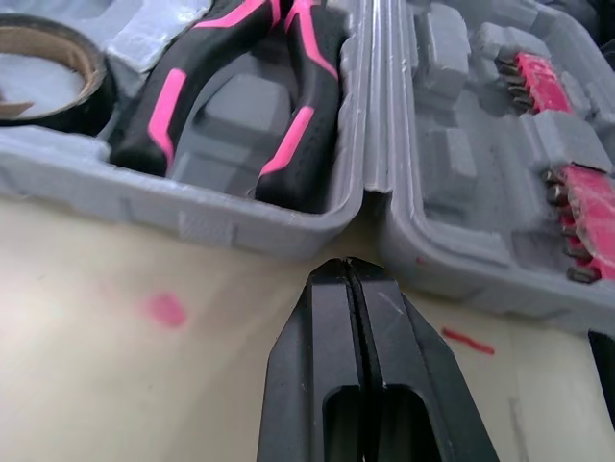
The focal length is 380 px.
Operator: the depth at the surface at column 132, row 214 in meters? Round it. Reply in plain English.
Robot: It's roughly 0.08 metres from the lens.
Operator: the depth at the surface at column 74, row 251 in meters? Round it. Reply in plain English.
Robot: It's roughly 0.09 metres from the lens.
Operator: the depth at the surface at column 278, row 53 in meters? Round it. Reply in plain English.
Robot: It's roughly 0.13 metres from the lens.
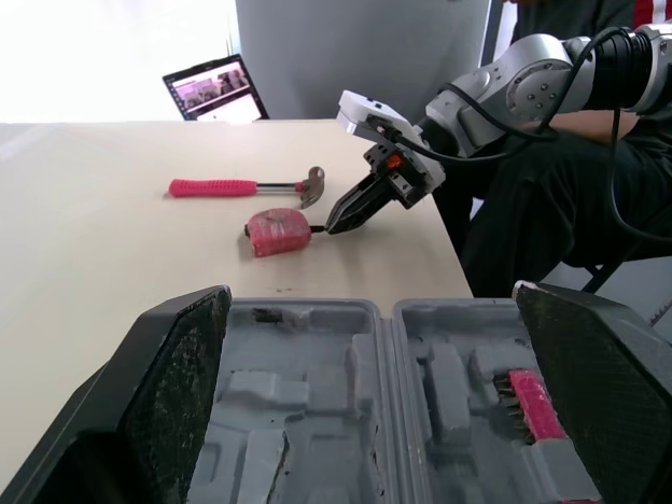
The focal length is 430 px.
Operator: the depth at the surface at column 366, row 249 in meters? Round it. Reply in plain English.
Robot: It's roughly 0.42 metres from the lens.
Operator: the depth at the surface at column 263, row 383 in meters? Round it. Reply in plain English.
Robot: It's roughly 0.25 metres from the lens.
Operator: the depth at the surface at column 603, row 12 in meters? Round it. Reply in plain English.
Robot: It's roughly 0.83 metres from the lens.
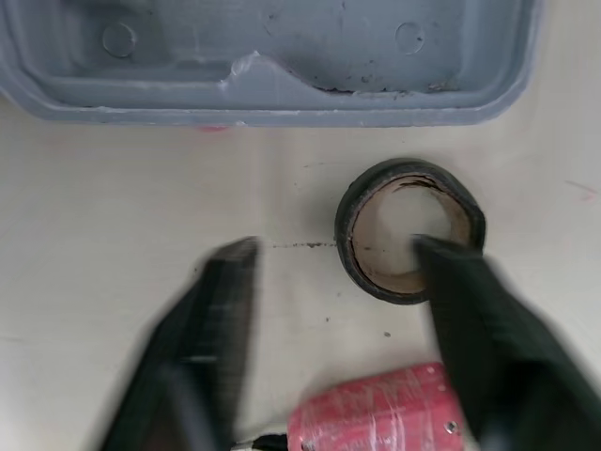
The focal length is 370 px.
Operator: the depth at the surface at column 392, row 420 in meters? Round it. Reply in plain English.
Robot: It's roughly 0.12 metres from the lens.
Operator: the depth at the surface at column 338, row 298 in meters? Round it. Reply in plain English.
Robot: It's roughly 0.12 metres from the lens.
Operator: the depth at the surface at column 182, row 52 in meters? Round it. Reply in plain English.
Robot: It's roughly 0.10 metres from the lens.
